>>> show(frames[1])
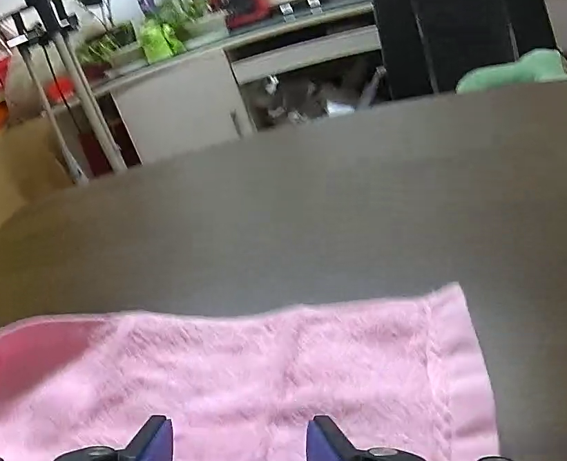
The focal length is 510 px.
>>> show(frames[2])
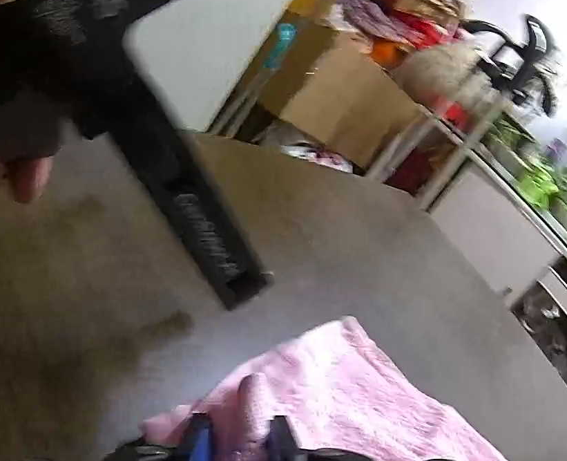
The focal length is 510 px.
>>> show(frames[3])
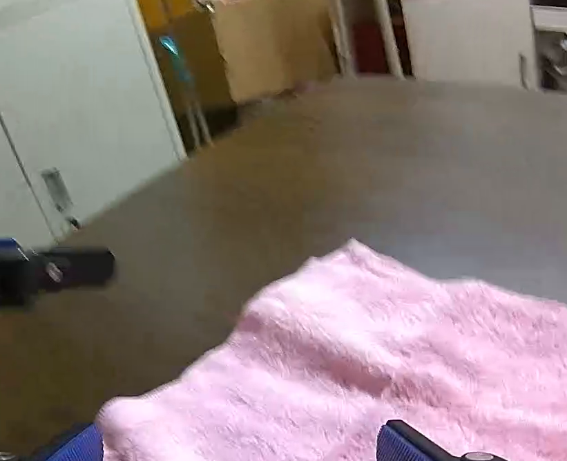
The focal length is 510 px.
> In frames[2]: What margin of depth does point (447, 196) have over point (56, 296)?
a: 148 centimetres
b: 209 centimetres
a: 148 centimetres
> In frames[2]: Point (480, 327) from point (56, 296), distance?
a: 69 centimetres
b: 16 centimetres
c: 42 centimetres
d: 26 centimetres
c: 42 centimetres
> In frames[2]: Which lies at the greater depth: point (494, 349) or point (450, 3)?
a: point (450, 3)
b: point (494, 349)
a: point (450, 3)
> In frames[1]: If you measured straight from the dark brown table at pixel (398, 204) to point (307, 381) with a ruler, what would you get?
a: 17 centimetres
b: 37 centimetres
a: 17 centimetres
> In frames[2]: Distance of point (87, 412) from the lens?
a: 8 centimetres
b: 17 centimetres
b: 17 centimetres
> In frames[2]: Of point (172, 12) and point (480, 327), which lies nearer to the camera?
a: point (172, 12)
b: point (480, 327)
b: point (480, 327)
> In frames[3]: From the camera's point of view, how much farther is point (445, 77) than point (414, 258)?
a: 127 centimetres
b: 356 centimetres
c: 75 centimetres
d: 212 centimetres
a: 127 centimetres
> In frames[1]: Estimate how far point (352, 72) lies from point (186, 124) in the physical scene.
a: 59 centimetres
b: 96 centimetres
a: 59 centimetres
